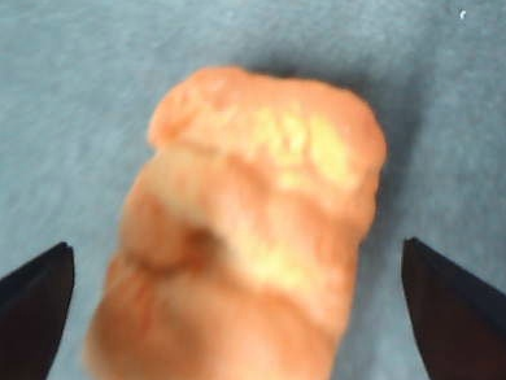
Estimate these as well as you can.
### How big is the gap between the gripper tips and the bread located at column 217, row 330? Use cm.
1.6cm

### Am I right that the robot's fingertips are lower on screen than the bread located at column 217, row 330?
no

